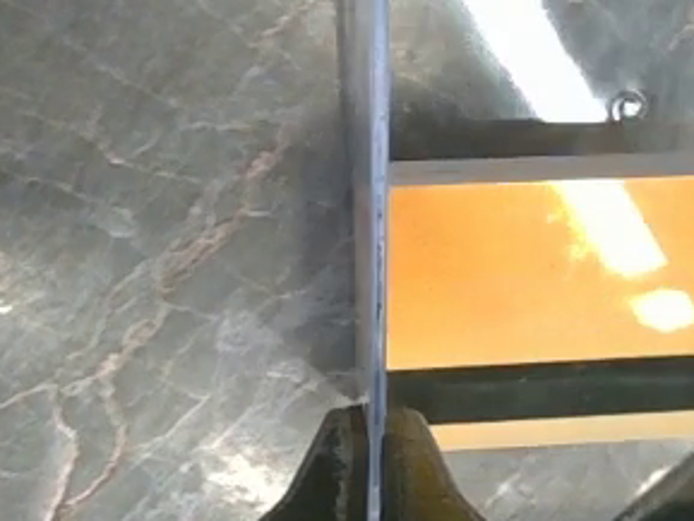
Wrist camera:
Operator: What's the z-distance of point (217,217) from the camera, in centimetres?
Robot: Point (217,217) sits about 17.4 centimetres away.
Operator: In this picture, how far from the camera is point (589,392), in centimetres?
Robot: About 19.0 centimetres.
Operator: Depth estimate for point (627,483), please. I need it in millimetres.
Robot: Somewhere near 251 millimetres.
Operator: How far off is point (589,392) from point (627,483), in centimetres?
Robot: Just about 7.2 centimetres.
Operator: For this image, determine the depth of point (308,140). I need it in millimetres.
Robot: Estimated at 174 millimetres.
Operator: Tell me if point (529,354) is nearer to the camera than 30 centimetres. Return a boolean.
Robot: True
